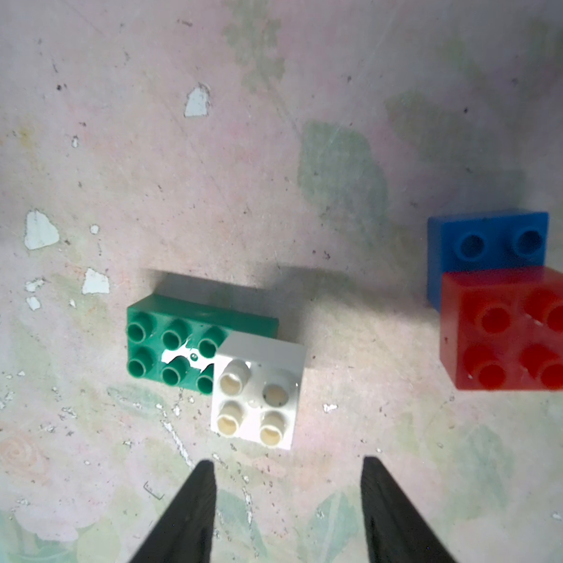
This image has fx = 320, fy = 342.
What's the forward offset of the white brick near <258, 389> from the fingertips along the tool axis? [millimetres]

21 millimetres ahead.

